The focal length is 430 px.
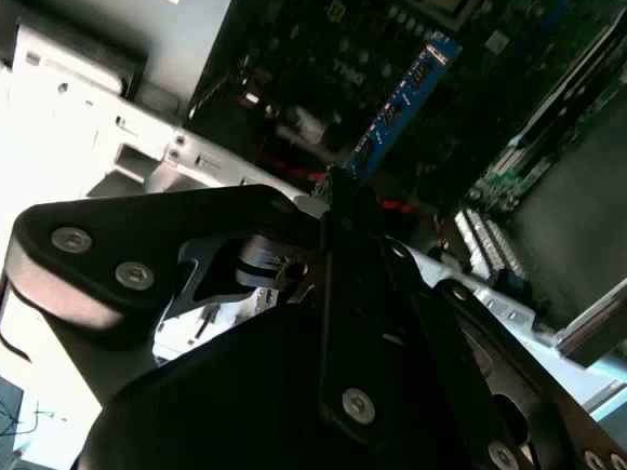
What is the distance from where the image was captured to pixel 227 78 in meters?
0.286

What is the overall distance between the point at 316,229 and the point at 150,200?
4.8cm

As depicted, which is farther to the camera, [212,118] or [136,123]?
[212,118]

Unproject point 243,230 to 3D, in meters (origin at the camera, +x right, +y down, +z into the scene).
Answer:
(-0.017, -0.001, 0.103)

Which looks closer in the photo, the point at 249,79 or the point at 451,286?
the point at 451,286

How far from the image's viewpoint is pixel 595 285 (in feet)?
0.886

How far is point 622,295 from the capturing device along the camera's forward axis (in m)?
0.223

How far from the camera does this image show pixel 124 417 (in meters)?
0.057

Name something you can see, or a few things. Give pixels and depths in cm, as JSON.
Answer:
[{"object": "dark motherboard", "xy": [327, 36], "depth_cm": 30.5}]

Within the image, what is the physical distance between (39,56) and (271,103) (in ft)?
0.546

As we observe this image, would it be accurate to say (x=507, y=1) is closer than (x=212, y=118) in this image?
No

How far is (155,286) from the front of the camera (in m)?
0.076

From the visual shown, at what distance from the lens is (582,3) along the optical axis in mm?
285

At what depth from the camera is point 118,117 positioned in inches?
7.25

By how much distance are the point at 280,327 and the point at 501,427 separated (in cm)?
4.3

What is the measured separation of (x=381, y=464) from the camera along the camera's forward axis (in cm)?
6.6

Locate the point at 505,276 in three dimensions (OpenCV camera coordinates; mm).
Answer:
(116, 25, 258)

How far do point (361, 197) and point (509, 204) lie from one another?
0.267m
